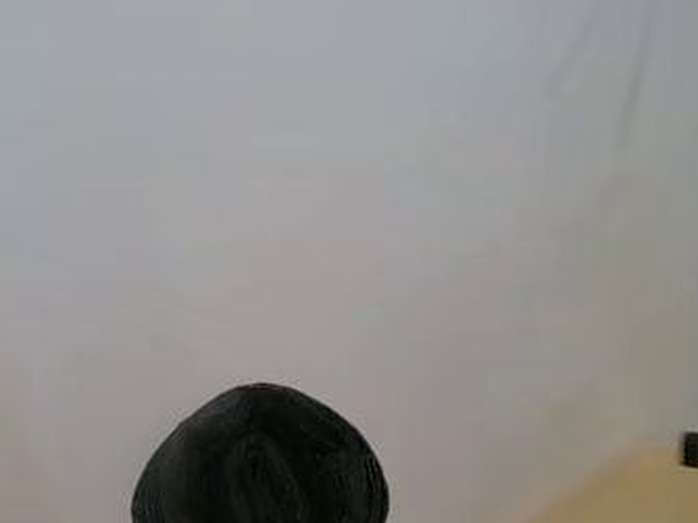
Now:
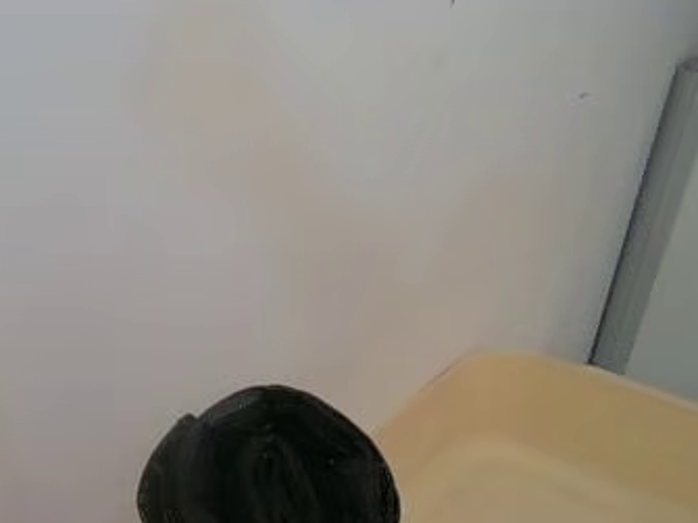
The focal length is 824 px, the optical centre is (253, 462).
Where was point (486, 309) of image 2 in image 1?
[659, 409]
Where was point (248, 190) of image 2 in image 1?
[439, 318]
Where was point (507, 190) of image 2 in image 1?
[677, 301]
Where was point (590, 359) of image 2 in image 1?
out of view
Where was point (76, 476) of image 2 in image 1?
out of view
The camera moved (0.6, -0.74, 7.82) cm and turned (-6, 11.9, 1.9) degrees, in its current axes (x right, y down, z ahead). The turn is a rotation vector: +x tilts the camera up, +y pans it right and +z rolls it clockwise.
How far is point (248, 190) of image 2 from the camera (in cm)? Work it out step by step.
Same point in image 1: (439, 318)
Lens distortion: small
Without the rotation = (439, 318) rotated by (6, -11.9, -1.9) degrees = (261, 228)
Parallax in y = 228 - 190 = 38 px
Pixels from centre = 228 - 462 = -234 px
Depth = (focal length * move down - pixels from centre * move ahead) / parallax = (824 * (-0.74) - (-234) * 7.82) / 38 = (-609.76 - (-1829.88)) / 38 = 1220.12 / 38 = 32.1 cm
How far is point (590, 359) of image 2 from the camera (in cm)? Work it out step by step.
Same point in image 1: out of view, so can't triangulate
Depth ≈ 88.9 cm
